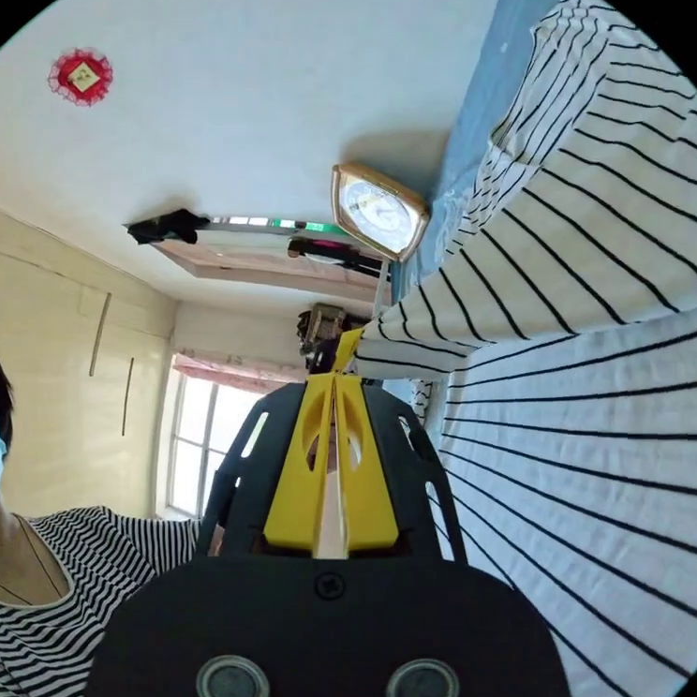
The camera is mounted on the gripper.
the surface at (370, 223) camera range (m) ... 1.38
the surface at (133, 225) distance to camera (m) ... 1.67
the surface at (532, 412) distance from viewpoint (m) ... 0.29
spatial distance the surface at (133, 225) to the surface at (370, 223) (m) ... 1.96
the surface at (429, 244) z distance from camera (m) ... 1.02
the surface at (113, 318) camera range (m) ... 2.96
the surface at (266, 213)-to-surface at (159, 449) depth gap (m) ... 2.38
